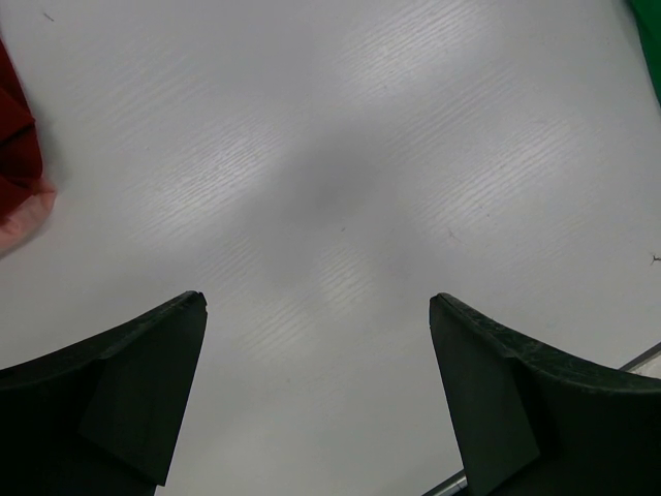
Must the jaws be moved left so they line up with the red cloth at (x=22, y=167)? Yes
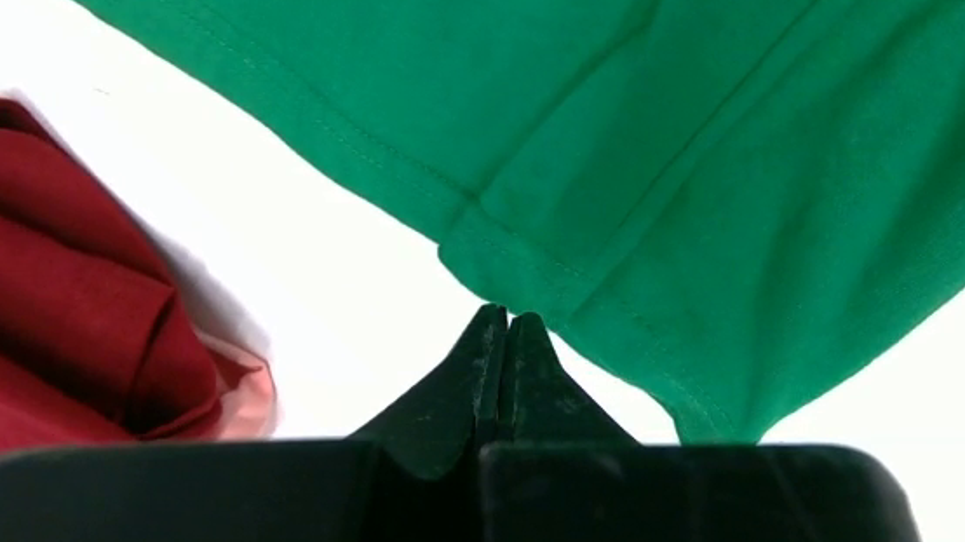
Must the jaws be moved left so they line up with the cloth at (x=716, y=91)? No
